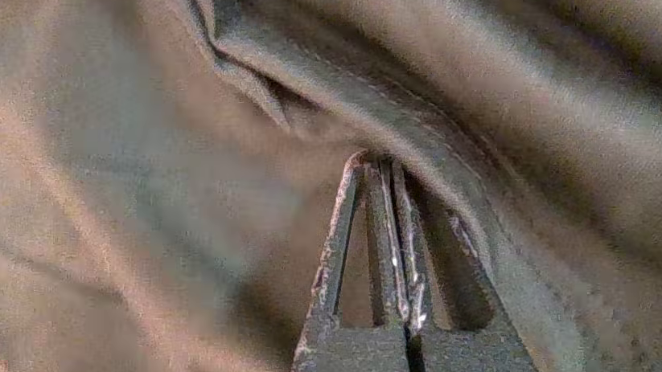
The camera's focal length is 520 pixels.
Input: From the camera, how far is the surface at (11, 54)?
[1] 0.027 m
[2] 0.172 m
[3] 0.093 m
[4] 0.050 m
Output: [2]
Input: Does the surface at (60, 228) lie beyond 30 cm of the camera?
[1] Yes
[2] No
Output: [2]
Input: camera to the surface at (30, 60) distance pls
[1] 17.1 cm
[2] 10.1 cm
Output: [1]
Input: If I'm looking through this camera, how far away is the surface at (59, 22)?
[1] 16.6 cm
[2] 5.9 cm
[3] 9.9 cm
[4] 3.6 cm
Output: [1]
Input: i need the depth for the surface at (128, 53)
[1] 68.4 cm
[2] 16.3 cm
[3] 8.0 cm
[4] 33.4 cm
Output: [2]
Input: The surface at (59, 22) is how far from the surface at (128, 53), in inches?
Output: 1.0 in
